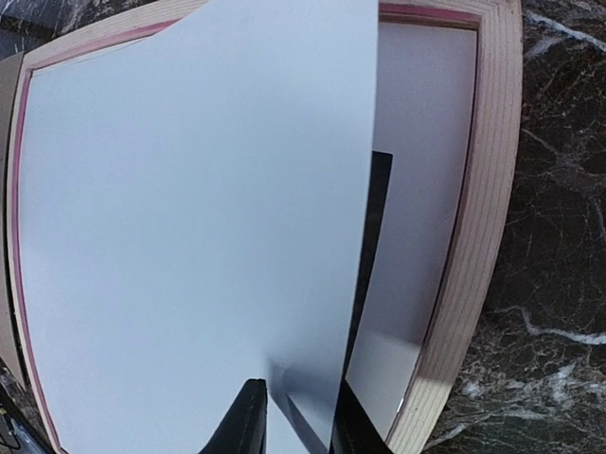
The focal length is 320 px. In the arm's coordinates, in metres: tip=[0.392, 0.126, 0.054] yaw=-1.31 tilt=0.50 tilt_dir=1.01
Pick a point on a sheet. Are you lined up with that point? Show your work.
Sheet: at (189, 218)
Spot straight below the gripper: (320, 355)
Error right in the image ≈ -0.062 m
Error up in the image ≈ 0.053 m
Image right, in the arm's axes = (cos(yaw), sin(yaw)) = (cos(-1.31), sin(-1.31)) = (0.258, -0.966)
Image up, in the arm's axes = (-sin(yaw), cos(yaw)) = (0.966, 0.258)
Move = error right × image right + error up × image up = -0.062 × (0.258, -0.966) + 0.053 × (0.966, 0.258) = (0.035, 0.074) m
New position = tip + move = (0.392, 0.126) + (0.035, 0.074) = (0.427, 0.200) m
Length of the move = √(0.035² + 0.074²) = 0.082 m
Lined up (within 0.02 m)? 0.082 ≥ 0.02, so no
